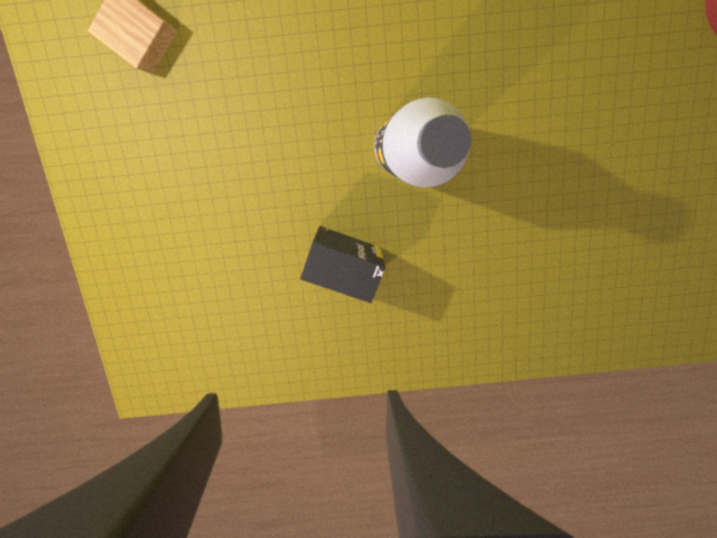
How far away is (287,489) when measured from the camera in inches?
66.35

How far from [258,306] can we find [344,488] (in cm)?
149.8

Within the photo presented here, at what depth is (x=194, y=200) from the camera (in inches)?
17.11

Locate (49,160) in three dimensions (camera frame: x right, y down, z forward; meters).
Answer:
(-0.319, -0.112, 0.421)

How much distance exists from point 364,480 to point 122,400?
141.4 cm

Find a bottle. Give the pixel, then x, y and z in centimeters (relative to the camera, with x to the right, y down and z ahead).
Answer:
(433, 142), at (4.4, -7.4, 23.9)

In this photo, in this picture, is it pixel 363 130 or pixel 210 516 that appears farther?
pixel 210 516

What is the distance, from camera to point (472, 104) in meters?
0.414

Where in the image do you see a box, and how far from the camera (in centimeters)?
(344, 265), 37.0 centimeters

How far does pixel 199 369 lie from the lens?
19.29 inches

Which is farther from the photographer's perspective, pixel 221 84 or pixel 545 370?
pixel 545 370

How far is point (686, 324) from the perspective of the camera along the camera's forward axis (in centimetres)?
48.6

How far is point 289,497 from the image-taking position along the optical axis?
1.697 m

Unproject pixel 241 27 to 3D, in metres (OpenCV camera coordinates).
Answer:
(-0.112, -0.232, 0.390)

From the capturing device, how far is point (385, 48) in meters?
0.398

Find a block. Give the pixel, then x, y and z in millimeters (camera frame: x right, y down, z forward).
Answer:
(132, 33), at (-201, -210, 362)

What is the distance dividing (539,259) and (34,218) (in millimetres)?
1578

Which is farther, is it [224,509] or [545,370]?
[224,509]

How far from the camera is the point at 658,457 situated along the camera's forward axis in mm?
1678

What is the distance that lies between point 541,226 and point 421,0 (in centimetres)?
26.0
